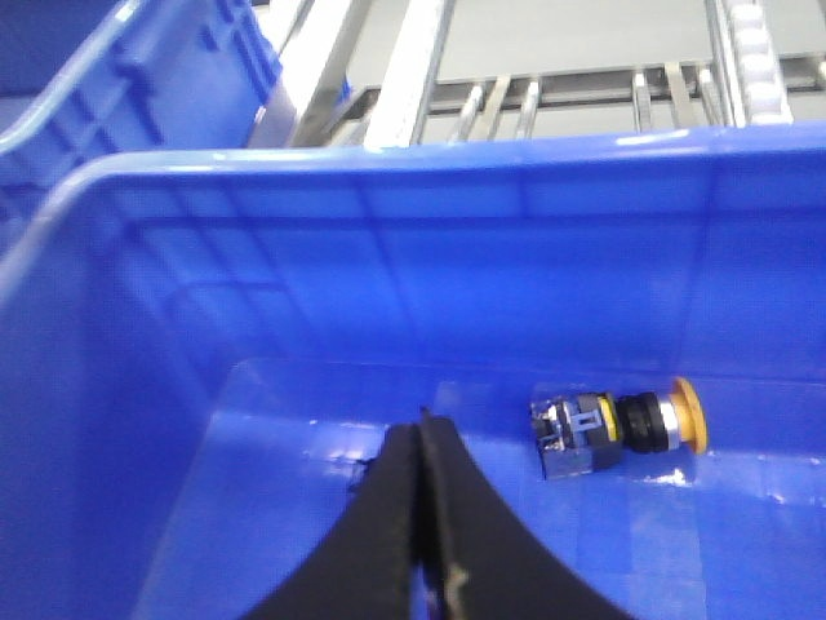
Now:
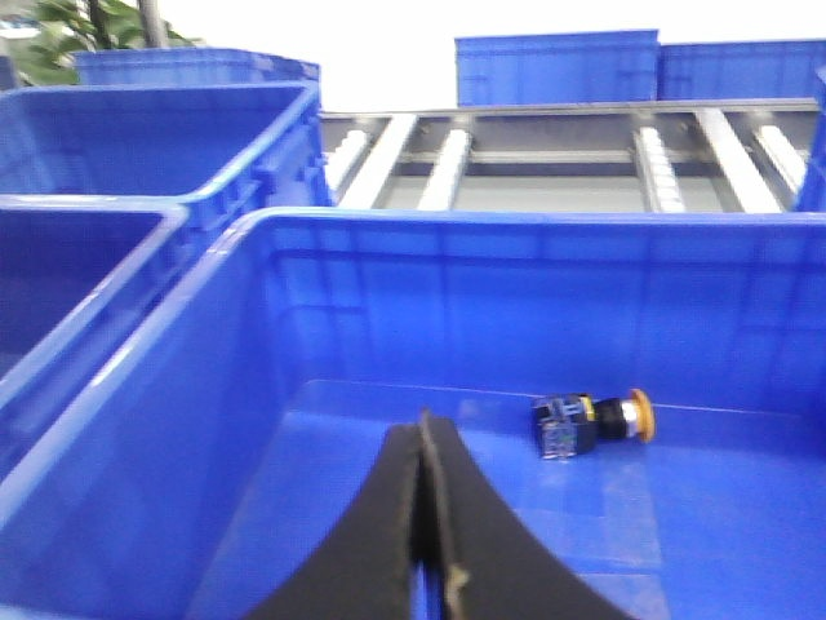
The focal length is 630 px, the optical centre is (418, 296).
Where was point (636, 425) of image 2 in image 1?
[681, 434]
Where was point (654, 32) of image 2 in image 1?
out of view
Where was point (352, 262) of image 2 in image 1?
[244, 231]
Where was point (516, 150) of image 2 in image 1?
out of view
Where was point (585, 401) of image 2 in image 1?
[605, 406]
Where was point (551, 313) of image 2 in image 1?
[551, 282]
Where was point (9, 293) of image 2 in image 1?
out of view
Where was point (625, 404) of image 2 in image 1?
[664, 406]
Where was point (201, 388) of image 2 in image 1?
[31, 474]
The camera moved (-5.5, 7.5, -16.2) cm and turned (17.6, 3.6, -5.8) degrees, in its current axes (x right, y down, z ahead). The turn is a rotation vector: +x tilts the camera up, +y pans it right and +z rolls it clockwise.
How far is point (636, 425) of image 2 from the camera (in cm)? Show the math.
In image 1: (681, 434)
Lens distortion: small
Without the rotation = (681, 434) rotated by (-17.6, -3.6, 5.8) degrees = (639, 681)
Disparity in y = 681 − 425 = 256 px
Pixels from centre = 681 − 296 = 385 px
Depth = (focal length × move down − pixels from centre × move ahead) ÷ disparity = (630 × 7.5 − 385 × (-16.2)) ÷ 256 = (4725 − (-6237)) ÷ 256 = 10962 ÷ 256 = 42.8 cm
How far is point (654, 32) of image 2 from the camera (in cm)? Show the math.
In image 1: out of view, so can't triangulate
Depth ≈ 107.9 cm
